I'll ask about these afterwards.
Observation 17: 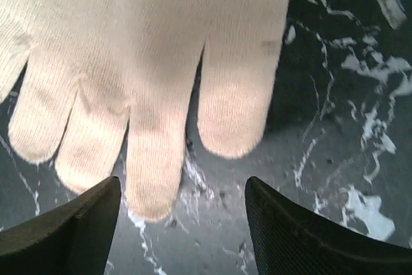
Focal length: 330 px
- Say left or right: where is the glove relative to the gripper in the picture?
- Left.
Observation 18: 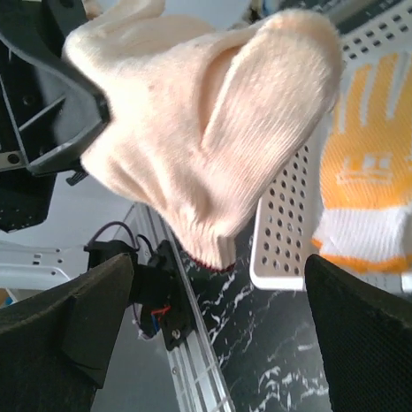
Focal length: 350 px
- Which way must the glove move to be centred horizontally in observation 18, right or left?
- Left.
